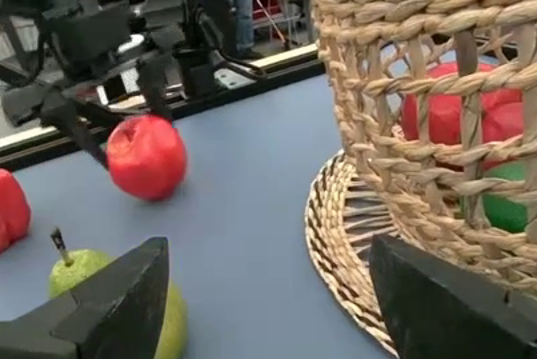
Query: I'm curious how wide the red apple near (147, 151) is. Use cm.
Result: Around 7.2 cm across.
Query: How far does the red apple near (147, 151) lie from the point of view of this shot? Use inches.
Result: The camera is 15.2 in from the red apple near (147, 151).
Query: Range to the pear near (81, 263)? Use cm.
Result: 21.1 cm.
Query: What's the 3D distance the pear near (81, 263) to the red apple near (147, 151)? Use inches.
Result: About 7.4 in.
